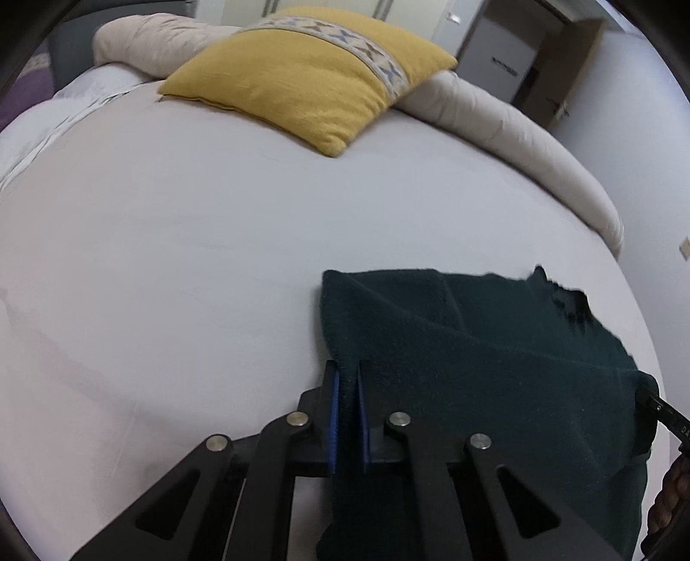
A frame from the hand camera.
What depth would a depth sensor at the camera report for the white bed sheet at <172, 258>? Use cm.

13.7

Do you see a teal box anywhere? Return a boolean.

False

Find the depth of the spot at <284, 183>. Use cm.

20.8

